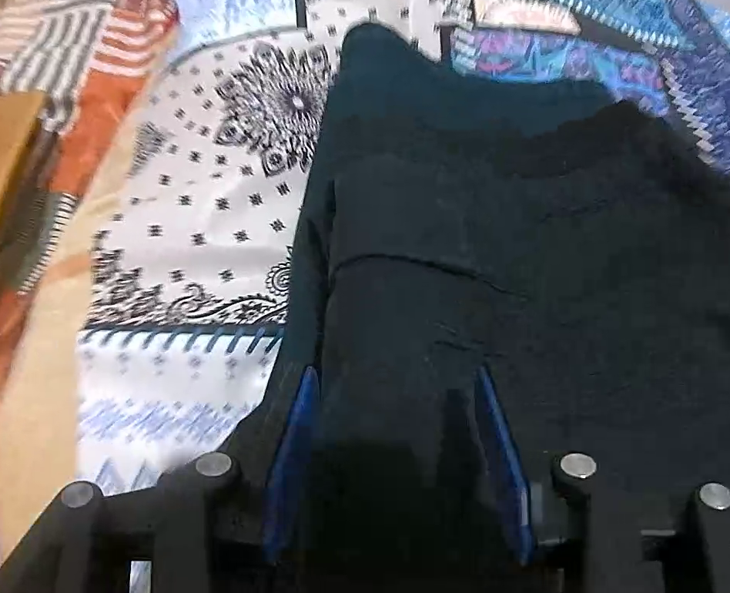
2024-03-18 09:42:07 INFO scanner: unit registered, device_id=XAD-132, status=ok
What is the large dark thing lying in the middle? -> It is a piece of dark fabric, possibly a folded garment.
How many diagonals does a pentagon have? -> A pentagon has five diagonals.
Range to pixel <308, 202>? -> 22.1cm
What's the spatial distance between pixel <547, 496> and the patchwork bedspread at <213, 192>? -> 21.9cm
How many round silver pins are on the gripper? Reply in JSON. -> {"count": 4}
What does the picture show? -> A black gripper with blue-edged fingers is over dark cloth lying on a colourful patchwork-patterned fabric.
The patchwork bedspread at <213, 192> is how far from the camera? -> 23.9cm
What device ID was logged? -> The logged device ID is XAD-132.
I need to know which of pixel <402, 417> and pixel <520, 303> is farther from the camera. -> pixel <520, 303>
